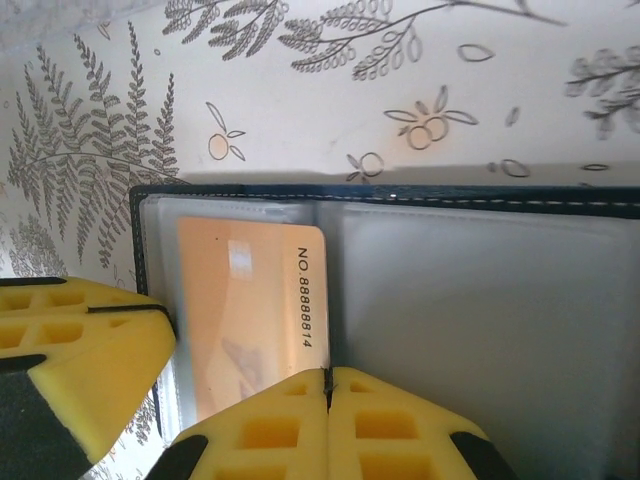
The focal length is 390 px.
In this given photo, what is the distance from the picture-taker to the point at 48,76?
17.1 cm

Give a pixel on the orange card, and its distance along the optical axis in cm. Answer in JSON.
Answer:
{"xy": [250, 310], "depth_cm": 10.5}

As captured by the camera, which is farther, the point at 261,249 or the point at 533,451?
the point at 261,249

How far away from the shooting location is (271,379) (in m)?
0.105

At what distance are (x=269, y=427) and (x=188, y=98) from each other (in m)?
0.099

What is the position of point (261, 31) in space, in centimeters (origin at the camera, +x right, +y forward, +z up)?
(-1.6, 10.2, 5.5)

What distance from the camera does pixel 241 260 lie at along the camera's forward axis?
10.4 centimetres

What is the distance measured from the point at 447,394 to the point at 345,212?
4.7 centimetres

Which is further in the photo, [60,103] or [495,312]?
[60,103]

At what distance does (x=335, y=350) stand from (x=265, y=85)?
2.85 inches

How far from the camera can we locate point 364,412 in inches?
2.81

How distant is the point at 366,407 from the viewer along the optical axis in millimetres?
72

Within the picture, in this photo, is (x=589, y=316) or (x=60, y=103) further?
(x=60, y=103)

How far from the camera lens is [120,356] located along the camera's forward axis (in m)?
0.107

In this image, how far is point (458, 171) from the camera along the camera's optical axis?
0.081 meters

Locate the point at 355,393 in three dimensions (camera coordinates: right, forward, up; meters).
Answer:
(0.006, 0.078, -0.031)

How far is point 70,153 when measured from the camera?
0.562 ft

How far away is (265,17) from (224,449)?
0.099 m
